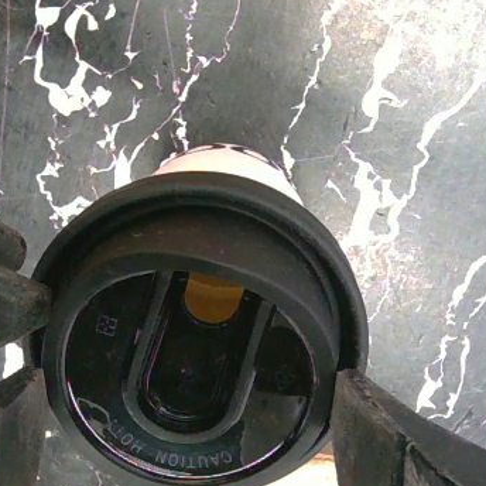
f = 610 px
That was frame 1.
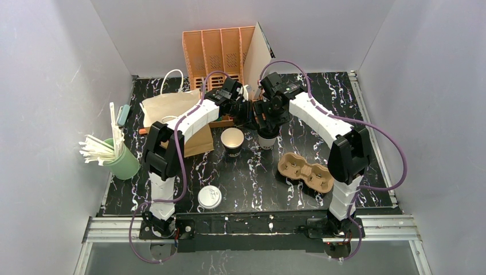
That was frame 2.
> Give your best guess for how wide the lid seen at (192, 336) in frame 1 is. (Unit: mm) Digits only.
79
